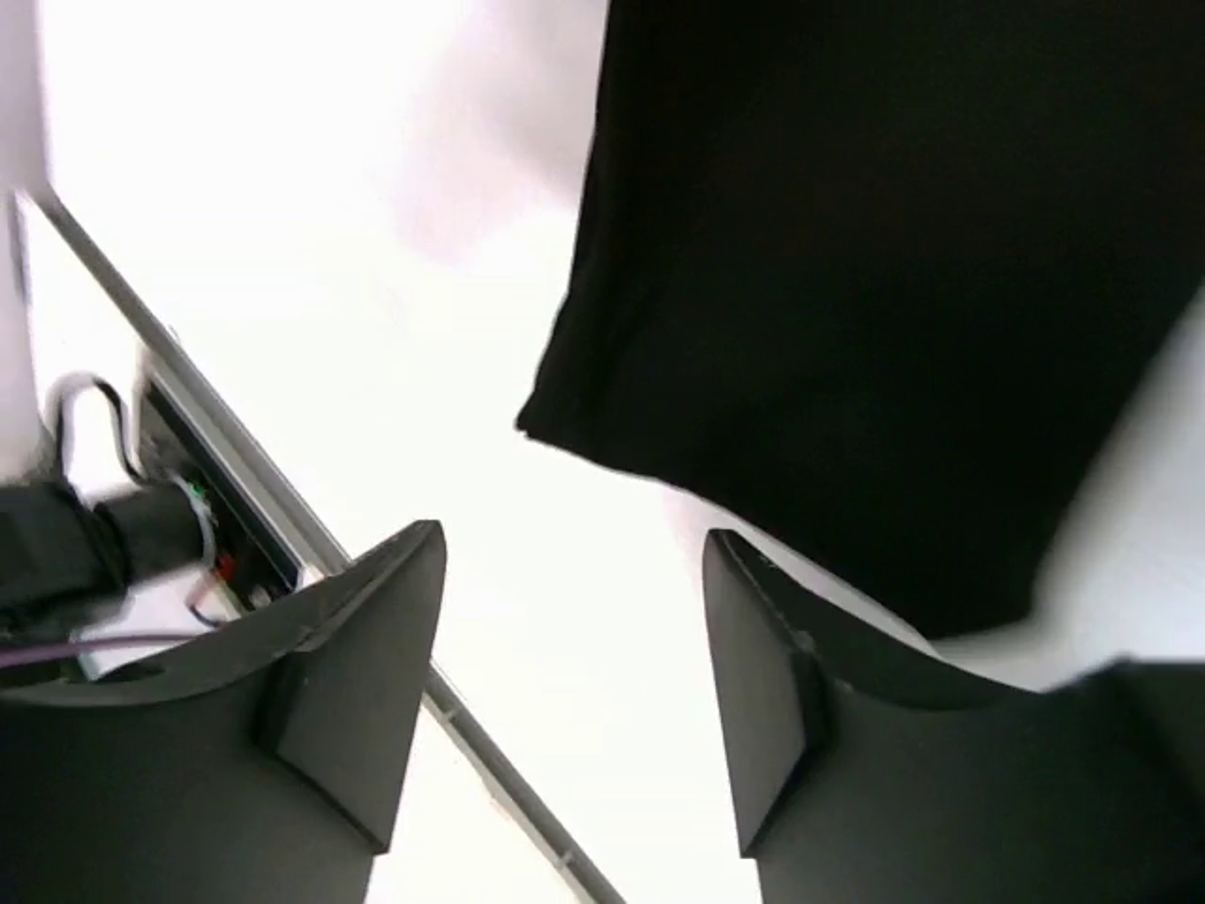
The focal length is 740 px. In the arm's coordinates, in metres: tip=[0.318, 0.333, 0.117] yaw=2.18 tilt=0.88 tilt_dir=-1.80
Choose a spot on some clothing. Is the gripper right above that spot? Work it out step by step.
Clothing: at (885, 283)
Where the gripper would land: (759, 462)
Offset right in the image ≈ 0.032 m
Offset up in the image ≈ 0.051 m
Image right, in the arm's axes = (cos(yaw), sin(yaw)) = (cos(2.18), sin(2.18)) = (-0.572, 0.820)
Image up, in the arm's axes = (-sin(yaw), cos(yaw)) = (-0.820, -0.572)
Move = offset right * image right + offset up * image up = 0.032 * (-0.572, 0.820) + 0.051 * (-0.820, -0.572) = (-0.060, -0.003) m
Target = tip + move = (0.318, 0.333) + (-0.060, -0.003) = (0.258, 0.330) m
Length of the move = sqrt((-0.060)^2 + (-0.003)^2) = 0.060 m
Lined up (within 0.02 m)? 0.060 >= 0.02, so no
